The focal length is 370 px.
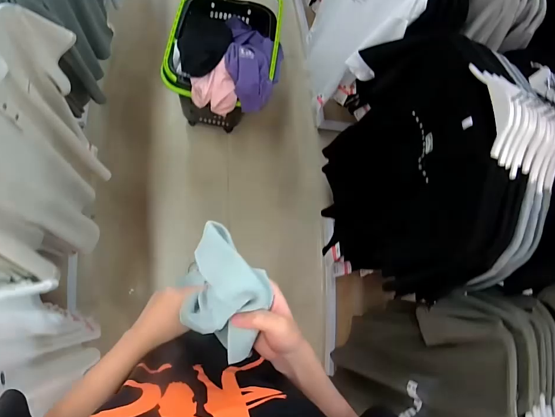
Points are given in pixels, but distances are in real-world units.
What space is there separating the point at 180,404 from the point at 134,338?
18.5cm

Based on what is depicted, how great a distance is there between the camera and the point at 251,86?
114.3 centimetres

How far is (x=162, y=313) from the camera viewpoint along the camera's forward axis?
0.448 m

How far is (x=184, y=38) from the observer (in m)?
1.163

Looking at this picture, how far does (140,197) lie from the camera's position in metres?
1.462

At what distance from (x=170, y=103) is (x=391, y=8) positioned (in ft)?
3.728

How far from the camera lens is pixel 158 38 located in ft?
5.585

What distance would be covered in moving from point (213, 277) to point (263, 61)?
103.8 centimetres

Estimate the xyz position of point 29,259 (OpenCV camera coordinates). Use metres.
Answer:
(-0.411, 0.077, 0.503)

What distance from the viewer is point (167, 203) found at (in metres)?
1.513

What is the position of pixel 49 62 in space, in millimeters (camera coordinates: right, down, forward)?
(-467, -343, 640)

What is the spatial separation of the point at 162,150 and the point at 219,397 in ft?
4.533

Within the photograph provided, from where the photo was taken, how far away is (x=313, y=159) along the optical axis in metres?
1.647

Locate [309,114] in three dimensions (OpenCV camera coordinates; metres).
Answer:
(0.166, -0.439, 1.685)

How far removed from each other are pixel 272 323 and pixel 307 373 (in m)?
0.094

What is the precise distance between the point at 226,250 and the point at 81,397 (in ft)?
0.895

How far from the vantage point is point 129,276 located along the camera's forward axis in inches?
55.66

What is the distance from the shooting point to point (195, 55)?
3.604 ft
